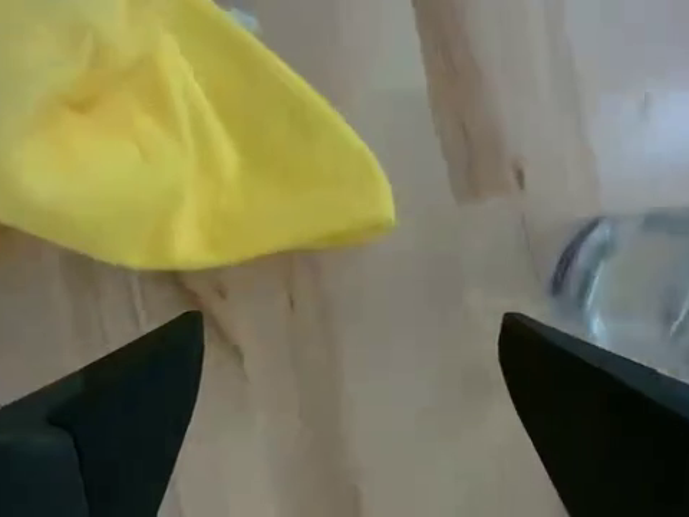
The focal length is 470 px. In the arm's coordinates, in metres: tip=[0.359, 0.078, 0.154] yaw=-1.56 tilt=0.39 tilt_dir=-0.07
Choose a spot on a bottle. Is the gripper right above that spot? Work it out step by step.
Bottle: pixel (665, 285)
Spot straight below the gripper: (330, 298)
Error right in the image ≈ 0.209 m
Error up in the image ≈ 0.007 m
Image right, in the arm's axes = (cos(yaw), sin(yaw)) = (cos(-1.56), sin(-1.56)) = (0.011, -1.000)
Image up, in the arm's axes = (-sin(yaw), cos(yaw)) = (1.000, 0.011)
Move = error right * image right + error up * image up = 0.209 * (0.011, -1.000) + 0.007 * (1.000, 0.011) = (0.009, -0.209) m
New position = tip + move = (0.359, 0.078) + (0.009, -0.209) = (0.368, -0.131) m
Length of the move = sqrt(0.009^2 + (-0.209)^2) = 0.209 m
Lined up (within 0.02 m)? 0.209 >= 0.02, so no
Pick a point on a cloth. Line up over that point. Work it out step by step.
Cloth: pixel (95, 122)
Spot straight below the gripper: (330, 298)
Error right in the image ≈ -0.111 m
Error up in the image ≈ 0.085 m
Image right, in the arm's axes = (cos(yaw), sin(yaw)) = (cos(-1.56), sin(-1.56)) = (0.011, -1.000)
Image up, in the arm's axes = (-sin(yaw), cos(yaw)) = (1.000, 0.011)
Move = error right * image right + error up * image up = -0.111 * (0.011, -1.000) + 0.085 * (1.000, 0.011) = (0.084, 0.112) m
New position = tip + move = (0.359, 0.078) + (0.084, 0.112) = (0.443, 0.190) m
Length of the move = sqrt(0.084^2 + 0.112^2) = 0.140 m
Lined up already (within 0.02 m)? 0.140 >= 0.02, so no
